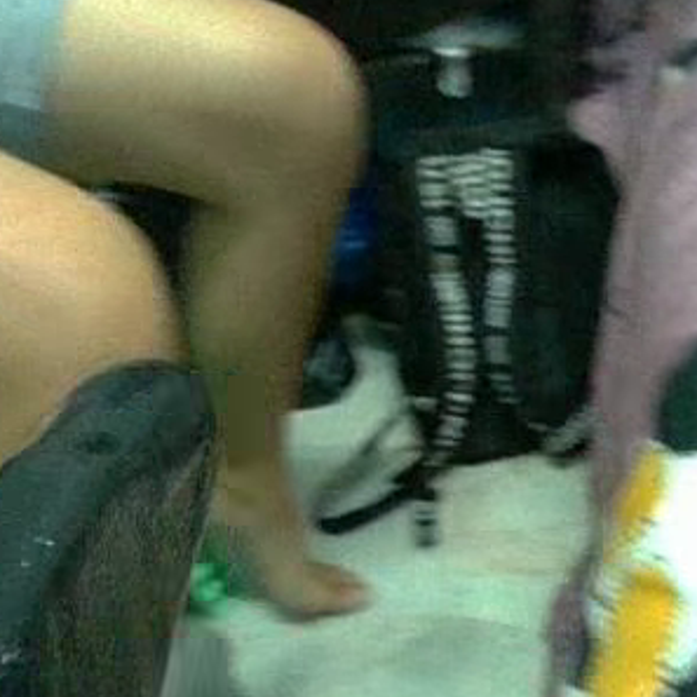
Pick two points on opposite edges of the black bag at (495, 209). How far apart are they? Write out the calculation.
True size ~ 44.5 cm
Endpoints: (453, 463), (520, 60)
Size in the image = sqrt((520 - 453)**2 + (463 - 60)**2) = 409 px
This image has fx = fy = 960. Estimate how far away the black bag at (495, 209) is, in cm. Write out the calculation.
Distance from the camera = focal length * true size / size in the image = 960 * 44.5 / 409 = 104.4 cm
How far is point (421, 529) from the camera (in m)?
1.01
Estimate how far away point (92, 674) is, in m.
0.07
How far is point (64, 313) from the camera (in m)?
0.40
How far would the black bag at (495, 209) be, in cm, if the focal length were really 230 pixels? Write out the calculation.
Distance from the camera = focal length * true size / size in the image = 230 * 44.5 / 409 = 25.0 cm
